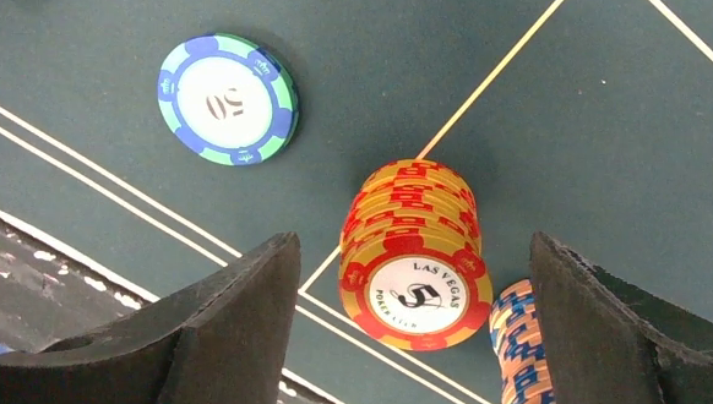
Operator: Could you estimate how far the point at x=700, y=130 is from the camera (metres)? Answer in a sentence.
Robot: The picture puts the point at x=700, y=130 at a depth of 0.147 m.
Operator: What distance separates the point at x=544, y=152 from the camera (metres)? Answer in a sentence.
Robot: The point at x=544, y=152 has a depth from the camera of 0.159 m.
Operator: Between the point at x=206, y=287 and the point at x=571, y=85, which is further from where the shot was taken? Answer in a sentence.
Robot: For the point at x=571, y=85 versus the point at x=206, y=287, the deeper object is the point at x=571, y=85.
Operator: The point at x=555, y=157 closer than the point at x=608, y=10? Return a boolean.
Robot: False
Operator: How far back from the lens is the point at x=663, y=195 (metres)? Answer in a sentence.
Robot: From the lens, the point at x=663, y=195 is about 0.160 m away.
